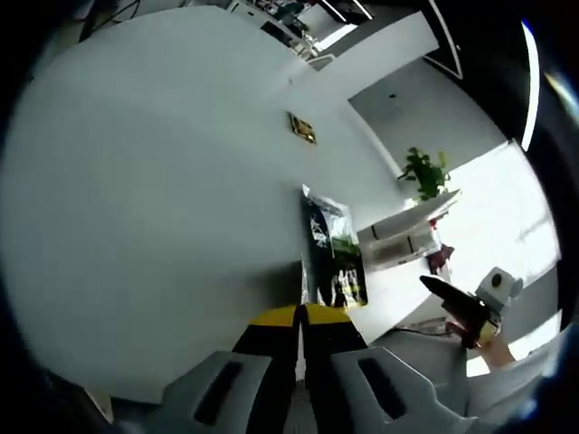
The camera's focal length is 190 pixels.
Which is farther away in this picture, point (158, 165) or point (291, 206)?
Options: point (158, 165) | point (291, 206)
point (291, 206)
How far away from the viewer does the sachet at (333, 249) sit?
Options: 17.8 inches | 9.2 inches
9.2 inches
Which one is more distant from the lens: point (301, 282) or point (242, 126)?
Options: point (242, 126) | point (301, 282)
point (242, 126)
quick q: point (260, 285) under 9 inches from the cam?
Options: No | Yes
Yes
